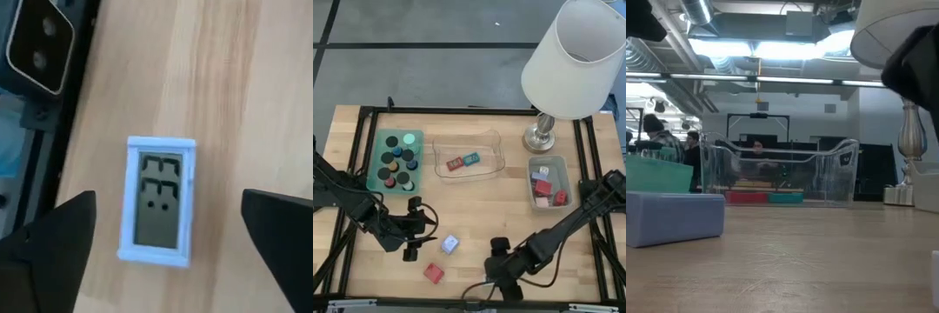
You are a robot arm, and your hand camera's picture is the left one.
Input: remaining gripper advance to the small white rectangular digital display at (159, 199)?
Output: Counting only the direction the gripper points, the small white rectangular digital display at (159, 199) is ahead of the jaw tips by 0.030 m.
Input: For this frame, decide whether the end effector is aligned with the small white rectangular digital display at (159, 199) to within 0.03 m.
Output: Yes
